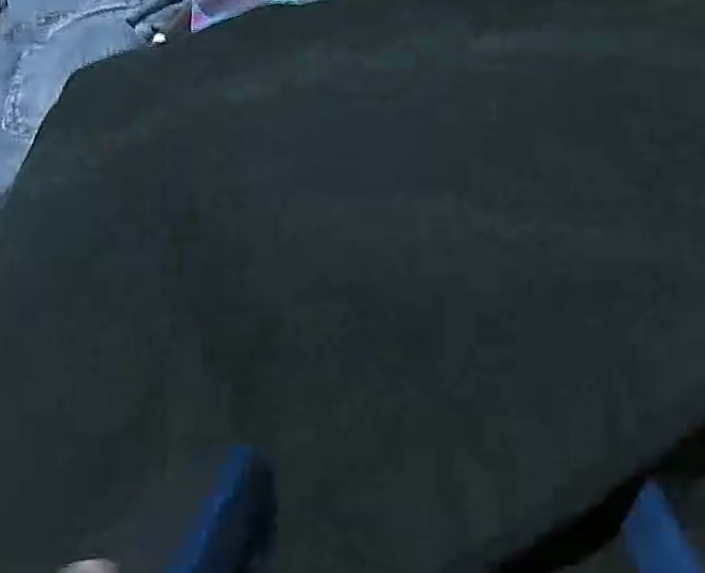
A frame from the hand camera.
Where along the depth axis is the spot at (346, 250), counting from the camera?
144 millimeters

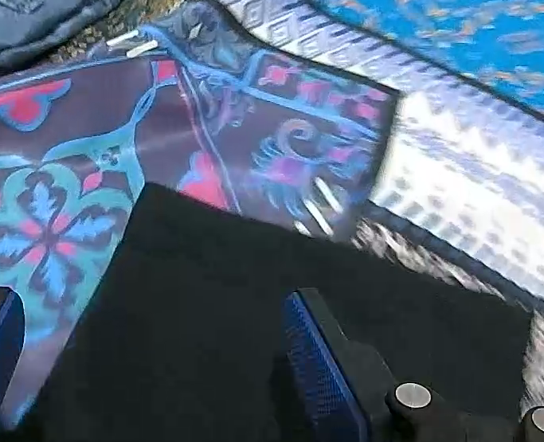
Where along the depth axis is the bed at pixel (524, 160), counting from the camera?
235 millimeters

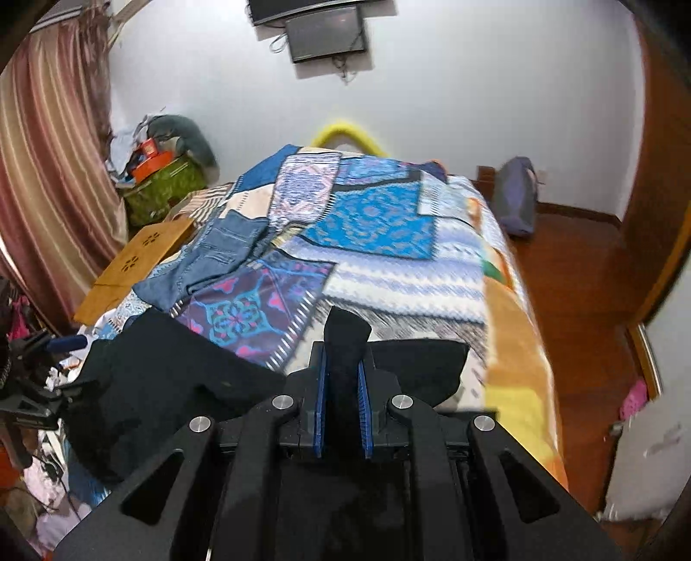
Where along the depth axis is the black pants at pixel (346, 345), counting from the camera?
124 millimeters

